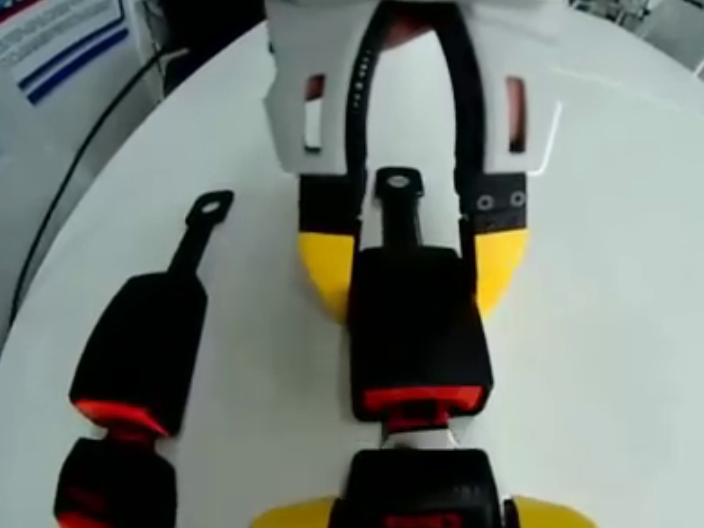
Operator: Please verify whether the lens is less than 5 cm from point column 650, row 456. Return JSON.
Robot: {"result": false}
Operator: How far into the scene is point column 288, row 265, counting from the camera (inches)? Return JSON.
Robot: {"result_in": 8}
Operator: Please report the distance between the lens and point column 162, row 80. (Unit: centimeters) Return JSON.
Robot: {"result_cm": 143}
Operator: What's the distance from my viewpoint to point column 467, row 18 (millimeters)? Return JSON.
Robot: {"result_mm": 97}
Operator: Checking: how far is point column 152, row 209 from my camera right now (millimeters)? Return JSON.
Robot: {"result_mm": 247}
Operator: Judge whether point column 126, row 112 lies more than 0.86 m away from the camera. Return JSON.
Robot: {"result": true}
